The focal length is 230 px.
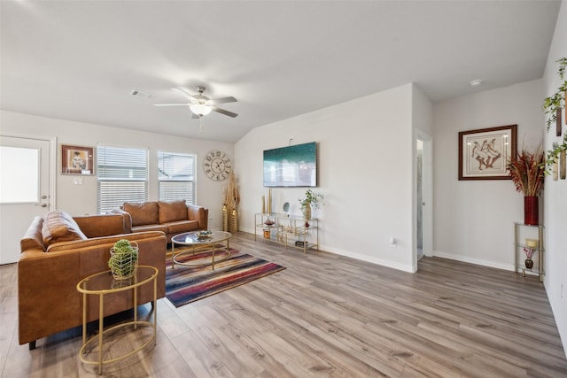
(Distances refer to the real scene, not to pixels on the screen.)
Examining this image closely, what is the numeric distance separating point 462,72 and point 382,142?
126 cm

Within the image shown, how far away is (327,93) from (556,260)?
3.25 metres

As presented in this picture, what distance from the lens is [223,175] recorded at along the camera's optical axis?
6.35 m

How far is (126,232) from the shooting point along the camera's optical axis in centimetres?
380

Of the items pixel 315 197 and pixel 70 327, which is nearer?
pixel 70 327

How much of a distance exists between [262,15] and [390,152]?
2.52 metres

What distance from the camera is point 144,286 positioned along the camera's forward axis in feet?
7.11

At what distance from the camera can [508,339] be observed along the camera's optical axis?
6.16 feet

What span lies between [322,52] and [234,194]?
435 cm

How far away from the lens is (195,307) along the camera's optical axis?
2400mm

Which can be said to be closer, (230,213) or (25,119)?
(25,119)

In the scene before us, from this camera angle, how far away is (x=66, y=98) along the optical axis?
3.61m

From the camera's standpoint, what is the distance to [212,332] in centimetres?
200

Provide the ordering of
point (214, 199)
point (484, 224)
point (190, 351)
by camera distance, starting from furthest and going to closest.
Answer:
point (214, 199)
point (484, 224)
point (190, 351)

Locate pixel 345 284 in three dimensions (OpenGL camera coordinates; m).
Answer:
(0.78, -1.20, -2.93)

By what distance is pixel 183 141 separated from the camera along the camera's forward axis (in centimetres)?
566

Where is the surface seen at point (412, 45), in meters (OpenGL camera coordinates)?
(1.37, 1.53, -2.50)

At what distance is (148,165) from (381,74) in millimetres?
4850

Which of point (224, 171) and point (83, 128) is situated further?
point (224, 171)

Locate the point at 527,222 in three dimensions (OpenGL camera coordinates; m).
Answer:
(3.21, -0.44, -3.08)

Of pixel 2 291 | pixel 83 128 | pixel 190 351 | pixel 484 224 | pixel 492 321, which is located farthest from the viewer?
pixel 83 128

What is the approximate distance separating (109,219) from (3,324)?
1.67 meters

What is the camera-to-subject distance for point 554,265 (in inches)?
89.7
